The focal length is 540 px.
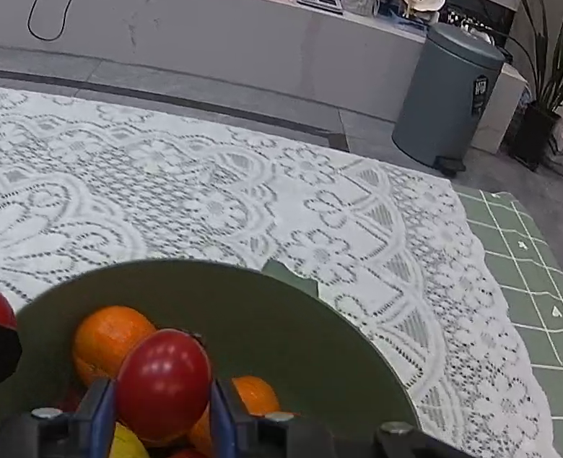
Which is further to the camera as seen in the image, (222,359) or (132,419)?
(222,359)

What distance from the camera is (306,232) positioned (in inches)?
18.39

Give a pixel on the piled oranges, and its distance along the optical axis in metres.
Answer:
(112, 337), 0.235 metres

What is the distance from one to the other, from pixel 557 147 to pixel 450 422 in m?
1.897

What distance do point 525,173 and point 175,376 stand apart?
2000 mm

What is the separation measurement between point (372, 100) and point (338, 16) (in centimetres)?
31.0

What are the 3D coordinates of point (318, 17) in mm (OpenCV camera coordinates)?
(139, -662, 1622)

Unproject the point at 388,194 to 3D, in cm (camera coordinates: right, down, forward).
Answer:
(11.3, -3.6, 55.7)

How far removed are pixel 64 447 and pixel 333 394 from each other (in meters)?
0.200

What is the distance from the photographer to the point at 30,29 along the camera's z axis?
1.585 meters

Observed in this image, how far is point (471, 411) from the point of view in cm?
35.7

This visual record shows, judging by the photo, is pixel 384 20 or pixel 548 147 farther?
pixel 548 147

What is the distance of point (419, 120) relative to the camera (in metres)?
1.630

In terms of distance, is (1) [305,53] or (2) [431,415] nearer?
(2) [431,415]

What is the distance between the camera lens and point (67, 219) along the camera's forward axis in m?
0.399

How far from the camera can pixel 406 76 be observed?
1735 mm

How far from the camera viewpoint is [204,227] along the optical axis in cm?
43.5

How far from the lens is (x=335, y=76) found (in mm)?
1739
